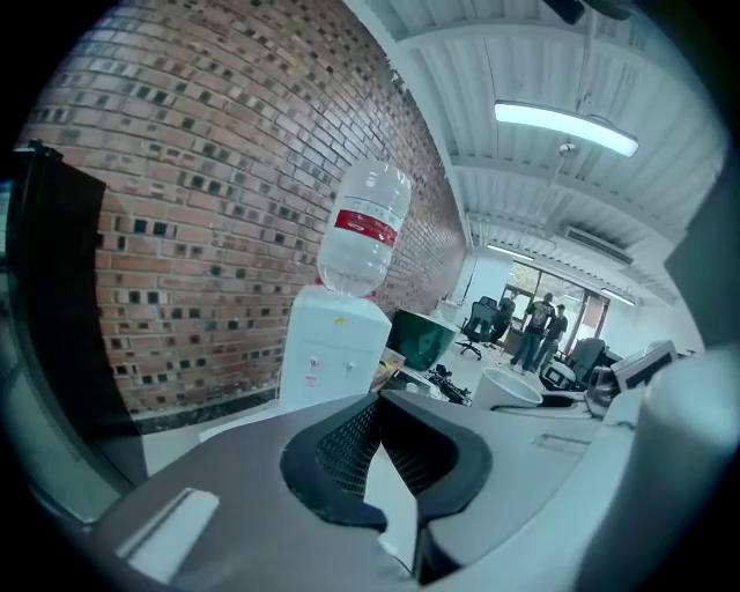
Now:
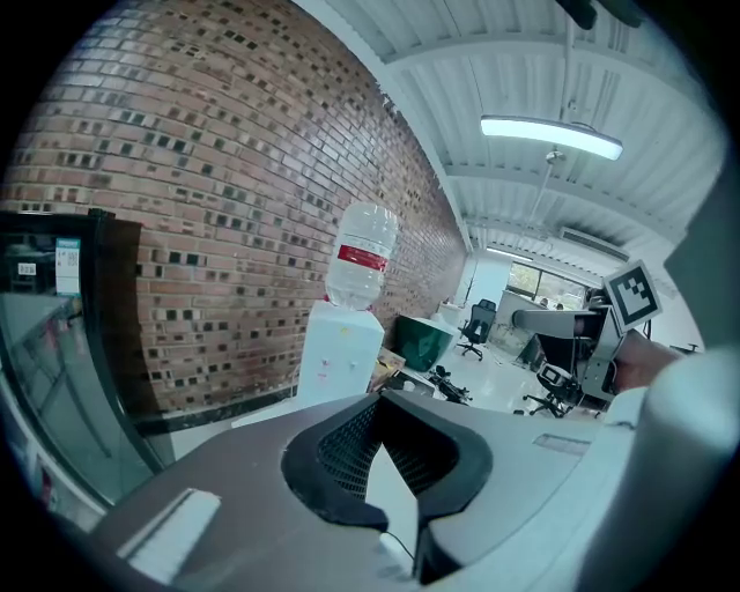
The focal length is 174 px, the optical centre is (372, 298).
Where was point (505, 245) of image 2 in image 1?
[506, 243]
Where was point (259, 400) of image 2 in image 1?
[241, 402]
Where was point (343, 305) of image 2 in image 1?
[340, 290]
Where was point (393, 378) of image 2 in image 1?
[393, 378]
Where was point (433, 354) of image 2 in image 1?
[433, 352]
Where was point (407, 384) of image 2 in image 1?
[410, 385]
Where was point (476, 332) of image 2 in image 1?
[476, 330]
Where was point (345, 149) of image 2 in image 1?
[348, 118]
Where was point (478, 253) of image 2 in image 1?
[478, 251]
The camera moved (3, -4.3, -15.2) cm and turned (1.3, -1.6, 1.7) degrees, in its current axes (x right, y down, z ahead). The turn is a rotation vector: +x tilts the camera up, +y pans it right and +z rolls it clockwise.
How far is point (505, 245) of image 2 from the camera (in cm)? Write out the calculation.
Same point in image 1: (506, 243)
Lens distortion: too large to triangulate
Depth by eye: about 392.0 cm
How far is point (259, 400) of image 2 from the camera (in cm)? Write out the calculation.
Same point in image 1: (241, 402)
Lens distortion: too large to triangulate
Depth by eye: about 91.6 cm
